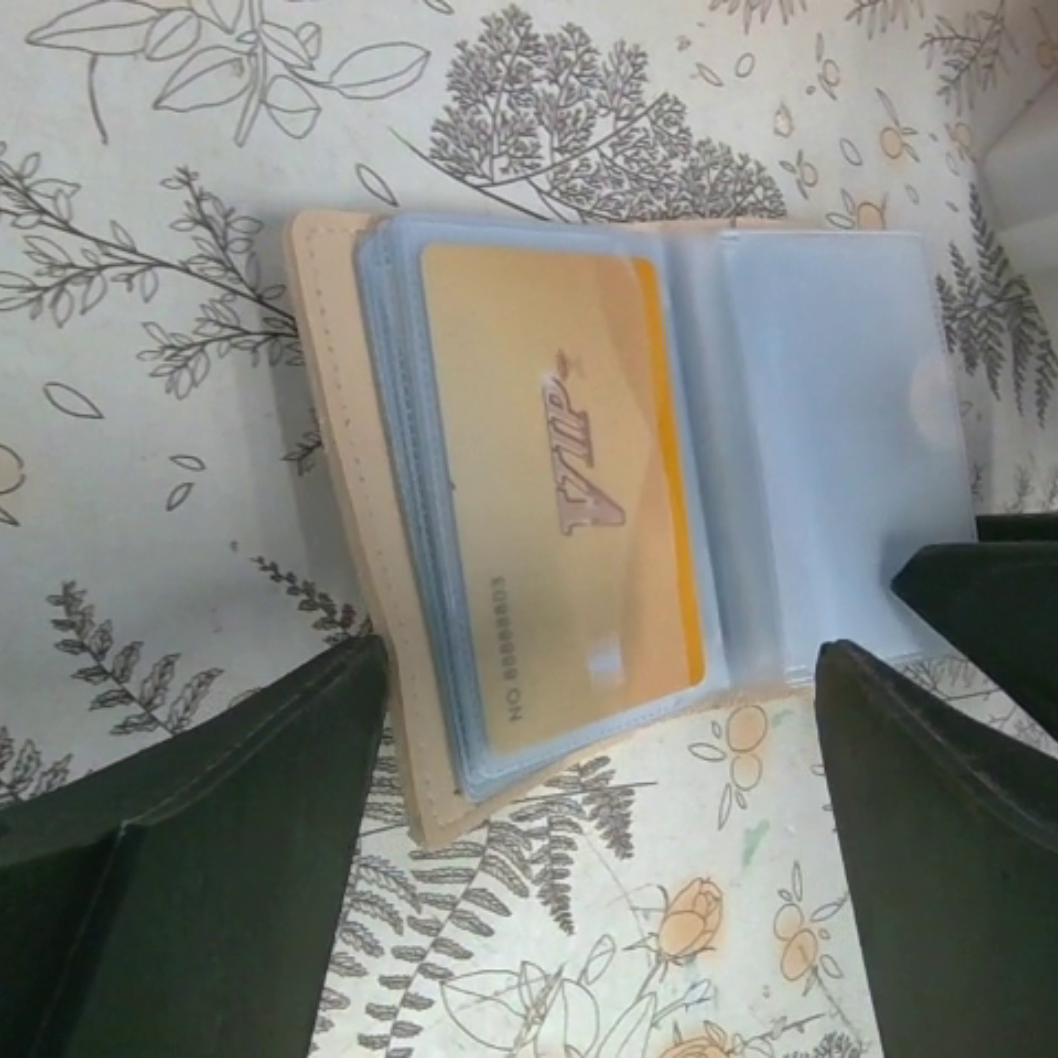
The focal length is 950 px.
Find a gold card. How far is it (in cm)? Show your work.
Location: (552, 351)
Endpoints: (537, 249), (599, 719)
Size in pixels = sqrt((599 - 537)^2 + (719 - 249)^2) = 474 px
Actual size ≈ 8.5 cm
Distance = focal length * actual size / size in pixels = 950 * 8.5 / 474 = 17.0 cm
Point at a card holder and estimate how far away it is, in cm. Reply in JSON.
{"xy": [642, 430], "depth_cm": 18.2}
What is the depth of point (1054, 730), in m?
0.190
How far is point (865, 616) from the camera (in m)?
0.209
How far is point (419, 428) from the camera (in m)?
0.153
